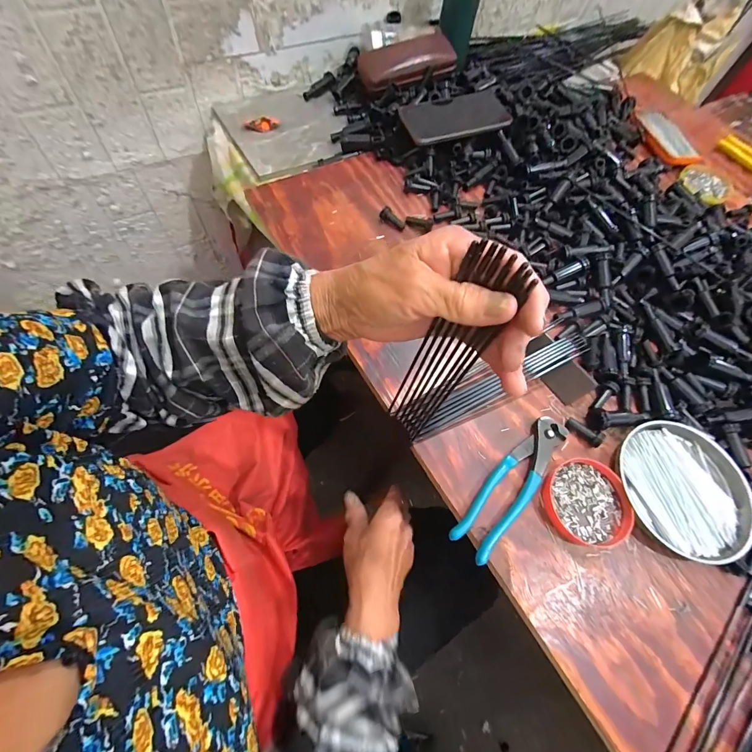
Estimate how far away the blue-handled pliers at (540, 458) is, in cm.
35.2
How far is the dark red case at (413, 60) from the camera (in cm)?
57.9
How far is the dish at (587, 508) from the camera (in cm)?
34.9
